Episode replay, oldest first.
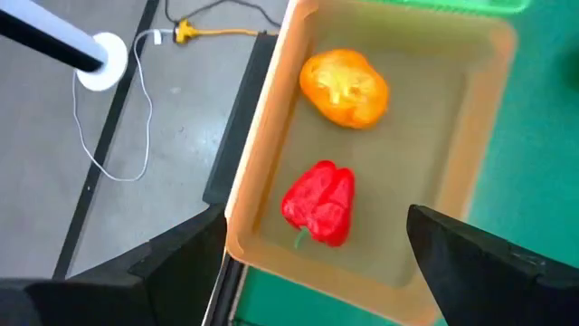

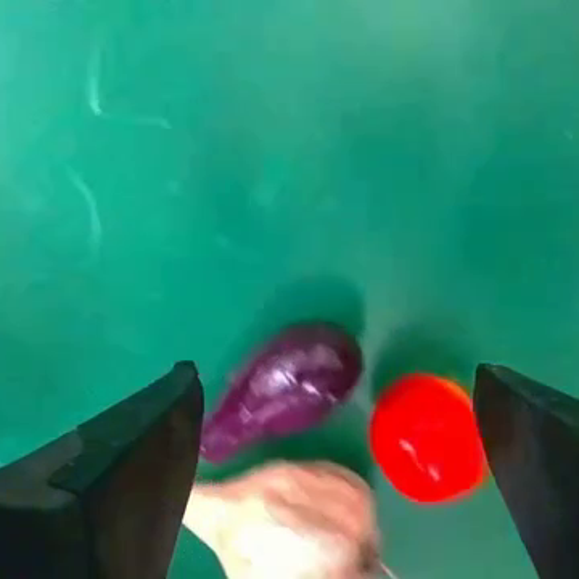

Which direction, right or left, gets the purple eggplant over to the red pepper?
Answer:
right
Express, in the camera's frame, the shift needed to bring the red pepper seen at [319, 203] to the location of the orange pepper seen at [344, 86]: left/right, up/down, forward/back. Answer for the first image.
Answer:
right 2.4 cm, up 10.4 cm, forward 0.9 cm
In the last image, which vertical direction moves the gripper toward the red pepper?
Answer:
down
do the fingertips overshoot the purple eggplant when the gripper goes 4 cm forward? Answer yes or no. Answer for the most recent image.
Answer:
yes
